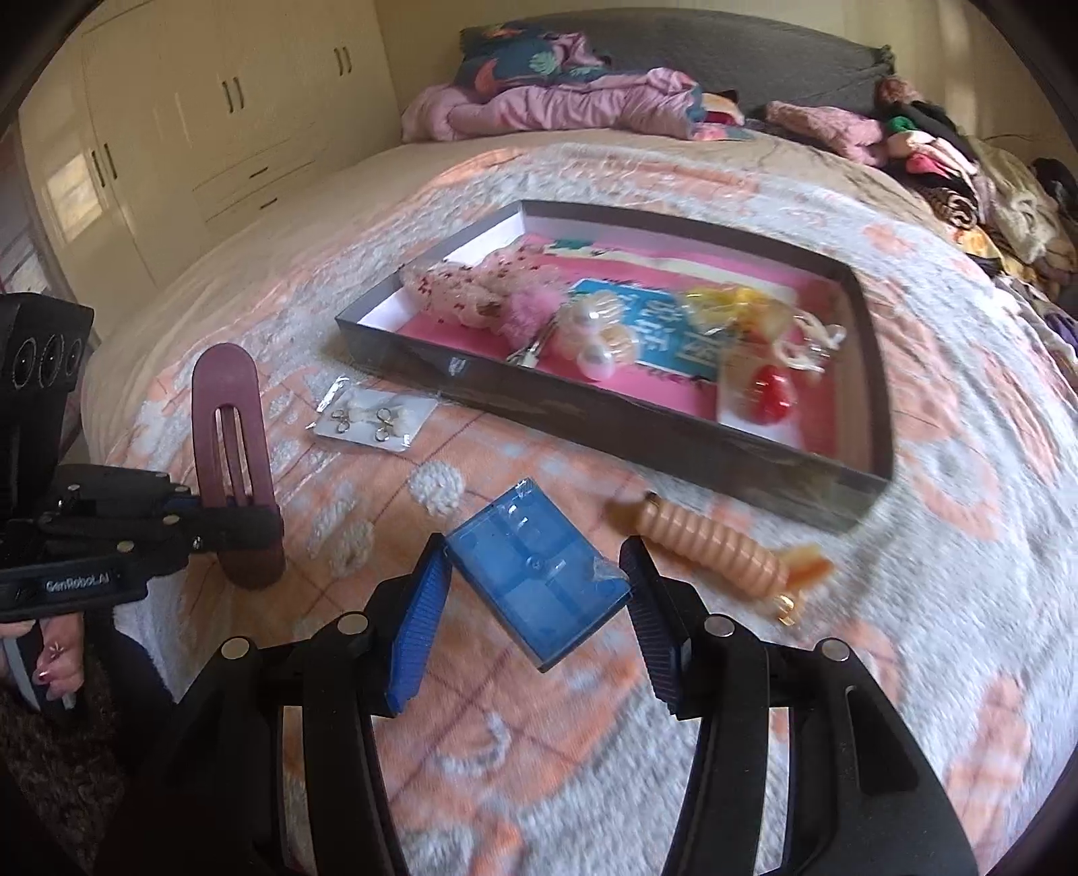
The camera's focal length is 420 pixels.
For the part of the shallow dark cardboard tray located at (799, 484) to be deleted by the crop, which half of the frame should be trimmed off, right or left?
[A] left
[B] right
[B]
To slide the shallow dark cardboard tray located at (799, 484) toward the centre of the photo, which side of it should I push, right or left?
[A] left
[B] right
[B]
